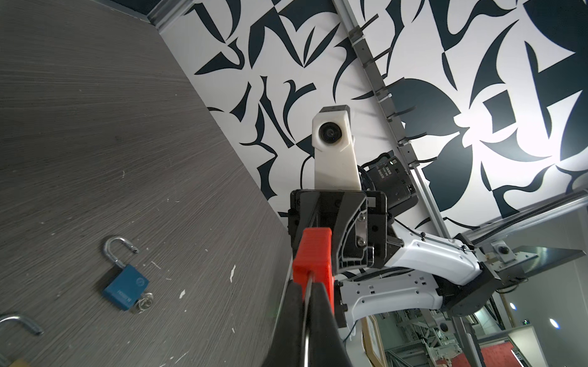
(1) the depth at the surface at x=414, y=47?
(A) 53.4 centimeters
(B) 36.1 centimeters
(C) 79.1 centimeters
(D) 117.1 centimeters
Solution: A
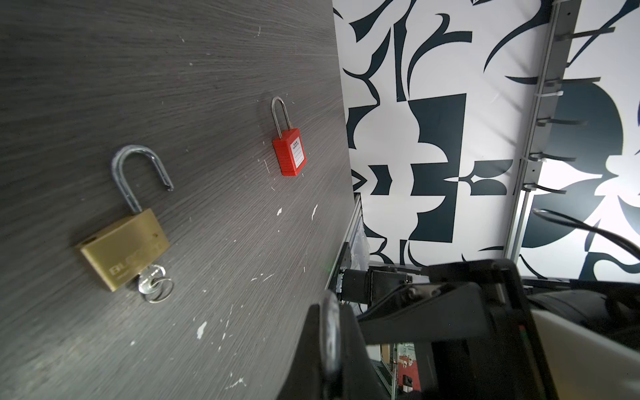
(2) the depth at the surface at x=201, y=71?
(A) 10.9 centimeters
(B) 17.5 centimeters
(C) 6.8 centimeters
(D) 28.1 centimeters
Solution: B
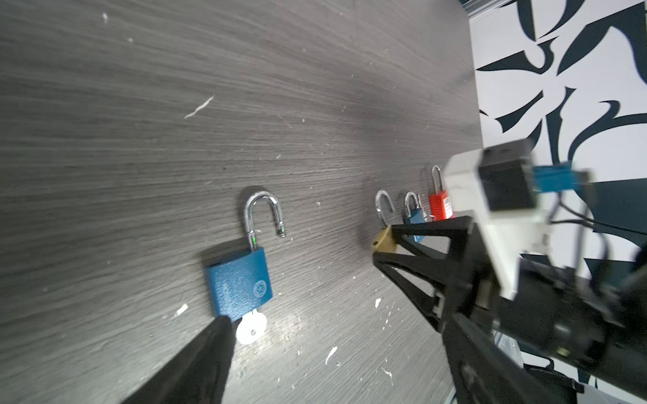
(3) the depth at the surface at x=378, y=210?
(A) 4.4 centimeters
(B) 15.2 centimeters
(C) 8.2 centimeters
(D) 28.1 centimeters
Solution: D
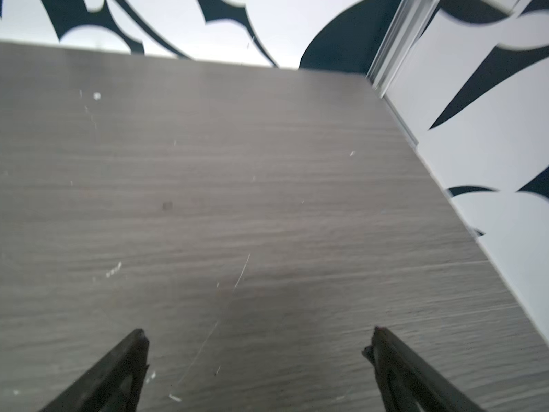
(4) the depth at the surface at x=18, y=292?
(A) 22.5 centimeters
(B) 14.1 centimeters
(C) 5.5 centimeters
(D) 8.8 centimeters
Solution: B
